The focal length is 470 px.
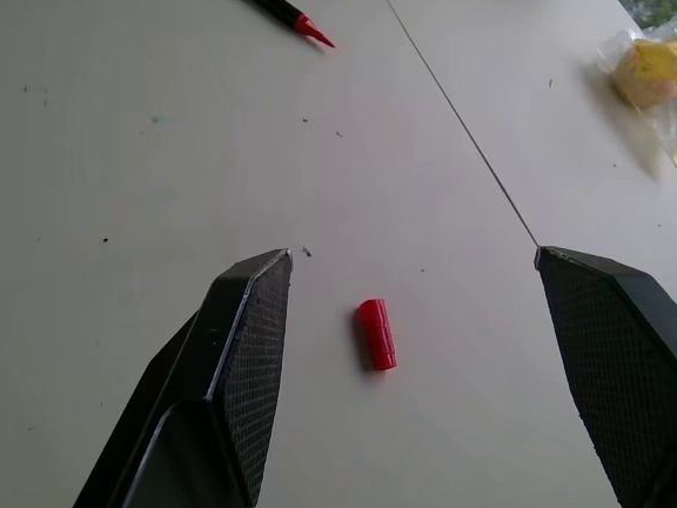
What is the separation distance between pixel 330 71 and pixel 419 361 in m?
0.18

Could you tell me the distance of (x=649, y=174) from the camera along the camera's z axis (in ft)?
1.31

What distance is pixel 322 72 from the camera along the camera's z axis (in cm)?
28.2

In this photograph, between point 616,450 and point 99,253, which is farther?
point 99,253

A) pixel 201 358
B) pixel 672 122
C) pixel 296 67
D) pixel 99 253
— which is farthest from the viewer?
pixel 672 122

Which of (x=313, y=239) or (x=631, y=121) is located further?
(x=631, y=121)

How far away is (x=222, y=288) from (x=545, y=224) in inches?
11.24

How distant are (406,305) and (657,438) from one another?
16.9cm

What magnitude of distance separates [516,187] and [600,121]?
0.16m

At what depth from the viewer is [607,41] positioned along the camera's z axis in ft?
1.44

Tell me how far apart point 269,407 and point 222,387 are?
0.076 feet

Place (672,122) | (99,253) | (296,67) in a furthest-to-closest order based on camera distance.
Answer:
(672,122) → (296,67) → (99,253)

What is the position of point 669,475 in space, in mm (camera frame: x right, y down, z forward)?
(44, 30, 61)

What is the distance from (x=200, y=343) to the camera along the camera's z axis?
6.6cm

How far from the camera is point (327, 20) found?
0.30 metres

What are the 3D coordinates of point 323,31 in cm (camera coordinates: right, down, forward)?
(-0.9, -14.5, 29.7)

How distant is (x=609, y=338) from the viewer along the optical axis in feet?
0.24

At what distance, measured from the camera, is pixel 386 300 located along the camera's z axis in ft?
0.75

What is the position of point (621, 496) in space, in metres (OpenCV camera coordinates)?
(0.044, 0.038, 0.072)

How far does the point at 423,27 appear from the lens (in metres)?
0.35

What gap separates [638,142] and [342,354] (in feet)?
1.23

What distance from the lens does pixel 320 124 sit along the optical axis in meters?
0.26

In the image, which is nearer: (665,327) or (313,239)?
(665,327)
